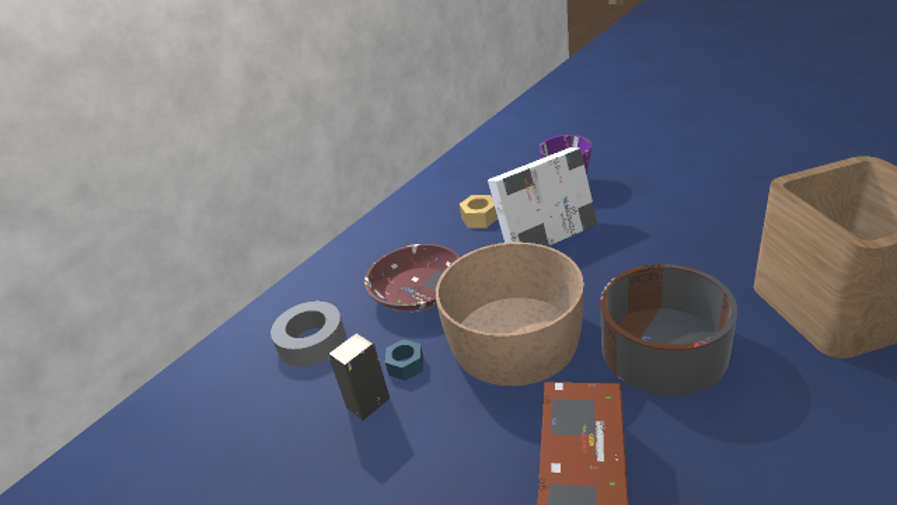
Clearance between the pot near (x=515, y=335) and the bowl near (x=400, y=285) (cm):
1.0cm
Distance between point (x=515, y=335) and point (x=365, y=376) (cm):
10.3cm
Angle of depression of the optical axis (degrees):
35°
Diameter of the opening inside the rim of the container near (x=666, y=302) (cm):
7.8cm
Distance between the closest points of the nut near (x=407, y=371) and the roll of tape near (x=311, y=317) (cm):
4.5cm
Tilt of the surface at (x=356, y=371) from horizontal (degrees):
90°
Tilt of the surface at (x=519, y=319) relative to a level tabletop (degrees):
0°
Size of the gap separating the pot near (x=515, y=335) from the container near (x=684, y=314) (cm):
1.1cm
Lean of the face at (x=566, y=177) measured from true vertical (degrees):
18°
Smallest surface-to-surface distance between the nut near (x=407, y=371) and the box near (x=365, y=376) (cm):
1.4cm
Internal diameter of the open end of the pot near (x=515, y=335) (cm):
9.9cm
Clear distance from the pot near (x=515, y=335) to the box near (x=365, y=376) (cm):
5.1cm
